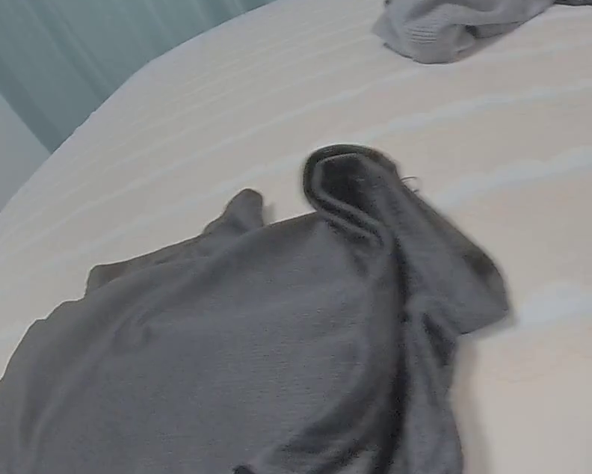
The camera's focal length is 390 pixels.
Input: Please estimate how far the spot at pixel 186,330 lies from the spot at pixel 536,143. Measure in millimetres. Answer in a sentence.
Output: Going straight from the spot at pixel 186,330 to the spot at pixel 536,143 covers 187 mm.
Input: Tell me the distance from the camera to the spot at pixel 186,330. Measure in millimetres. Answer in a sentence.
Output: In this image, the depth of the spot at pixel 186,330 is roughly 170 mm.
Input: Is it the case that the spot at pixel 480,91 is closer to the camera than the spot at pixel 534,225?
Output: No
Input: Report the depth value at the spot at pixel 536,143. Measure in millimetres. Answer in a sentence.
Output: From the lens, the spot at pixel 536,143 is about 170 mm away.
